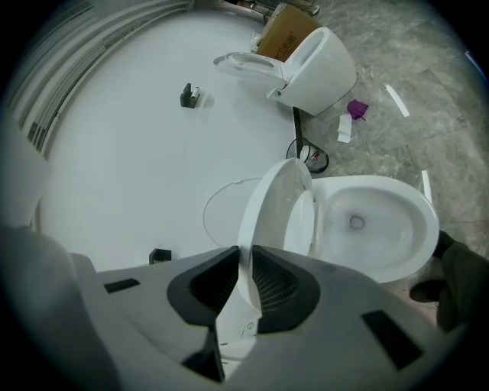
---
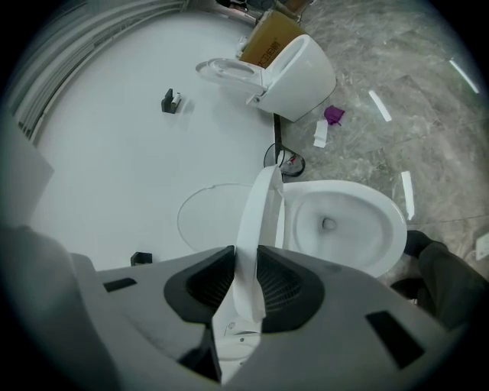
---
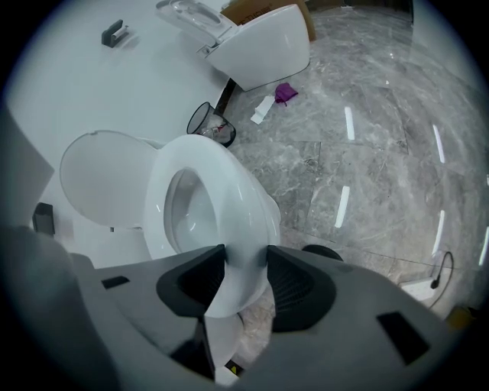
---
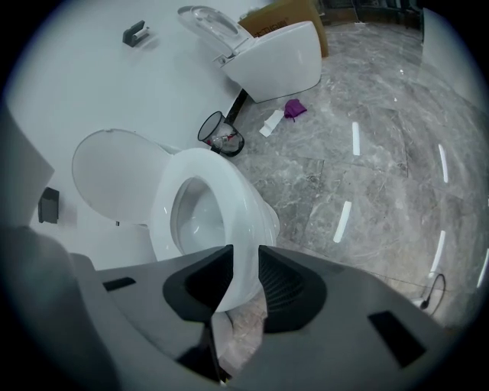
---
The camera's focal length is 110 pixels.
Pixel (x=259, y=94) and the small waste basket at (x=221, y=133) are 485 millimeters apart.
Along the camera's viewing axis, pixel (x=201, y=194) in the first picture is 703 millimeters out.
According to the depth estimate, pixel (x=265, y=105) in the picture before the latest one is 648 millimeters from the camera.
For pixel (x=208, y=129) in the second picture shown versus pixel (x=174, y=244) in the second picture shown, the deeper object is pixel (x=208, y=129) in the second picture shown.
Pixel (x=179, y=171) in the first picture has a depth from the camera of 666 millimeters.
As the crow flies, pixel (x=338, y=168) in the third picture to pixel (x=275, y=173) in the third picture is 277 millimeters.
